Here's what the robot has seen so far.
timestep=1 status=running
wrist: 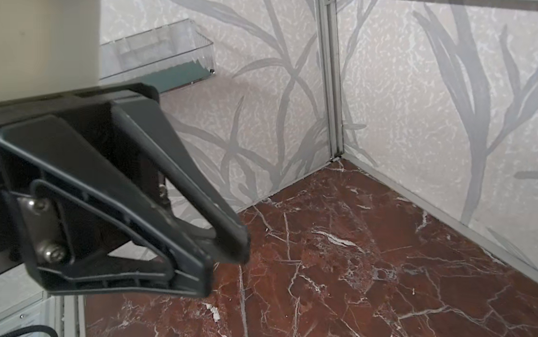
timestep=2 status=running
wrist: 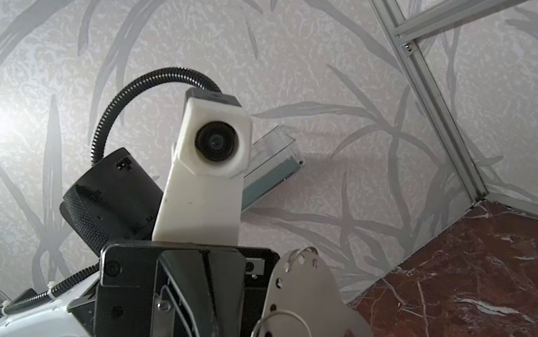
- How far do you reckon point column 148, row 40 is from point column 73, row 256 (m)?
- around 0.468 m
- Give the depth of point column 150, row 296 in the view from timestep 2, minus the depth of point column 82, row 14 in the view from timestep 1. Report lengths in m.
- 0.036 m
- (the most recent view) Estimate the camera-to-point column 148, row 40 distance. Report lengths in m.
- around 0.675 m
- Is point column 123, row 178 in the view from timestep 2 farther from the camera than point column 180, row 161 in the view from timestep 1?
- yes
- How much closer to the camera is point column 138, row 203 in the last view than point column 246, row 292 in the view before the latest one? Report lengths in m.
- 0.369 m
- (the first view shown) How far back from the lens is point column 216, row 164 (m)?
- around 0.809 m
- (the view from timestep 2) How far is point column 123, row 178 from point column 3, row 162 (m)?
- around 0.620 m
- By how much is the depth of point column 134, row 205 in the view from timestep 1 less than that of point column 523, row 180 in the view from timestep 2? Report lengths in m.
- 0.541 m
